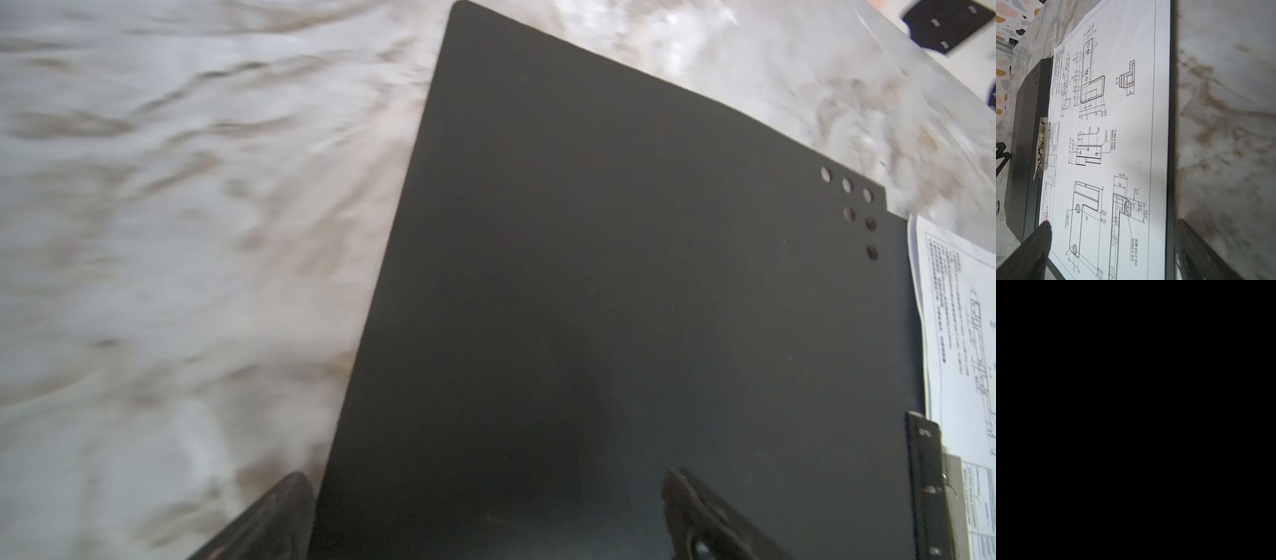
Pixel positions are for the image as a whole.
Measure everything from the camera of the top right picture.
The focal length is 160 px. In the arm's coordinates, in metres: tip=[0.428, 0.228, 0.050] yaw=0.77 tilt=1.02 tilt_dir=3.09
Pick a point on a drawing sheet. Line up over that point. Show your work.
Drawing sheet: at (1110, 145)
Going straight down, the gripper lands at: (1140, 218)
Offset right in the image ≈ -0.028 m
Offset up in the image ≈ 0.054 m
Image right, in the arm's axes = (cos(yaw), sin(yaw)) = (cos(0.77), sin(0.77)) = (0.718, 0.696)
Image up, in the arm's axes = (-sin(yaw), cos(yaw)) = (-0.696, 0.718)
Move = offset right × image right + offset up × image up = -0.028 × (0.718, 0.696) + 0.054 × (-0.696, 0.718) = (-0.058, 0.019) m
New position = tip + move = (0.428, 0.228) + (-0.058, 0.019) = (0.370, 0.247) m
Distance to move = √((-0.058)² + 0.019²) = 0.061 m
Lined up before moving (within 0.02 m)? 0.061 ≥ 0.02, so no
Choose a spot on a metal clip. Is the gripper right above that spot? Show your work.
Metal clip: at (1043, 145)
Going straight down, the gripper lands at: (1140, 218)
Offset right in the image ≈ -0.193 m
Offset up in the image ≈ 0.074 m
Image right, in the arm's axes = (cos(yaw), sin(yaw)) = (cos(0.77), sin(0.77)) = (0.718, 0.696)
Image up, in the arm's axes = (-sin(yaw), cos(yaw)) = (-0.696, 0.718)
Move = offset right × image right + offset up × image up = -0.193 × (0.718, 0.696) + 0.074 × (-0.696, 0.718) = (-0.190, -0.081) m
New position = tip + move = (0.428, 0.228) + (-0.190, -0.081) = (0.238, 0.147) m
Distance to move = √((-0.190)² + (-0.081)²) = 0.207 m
Lined up (within 0.02 m)? 0.207 ≥ 0.02, so no
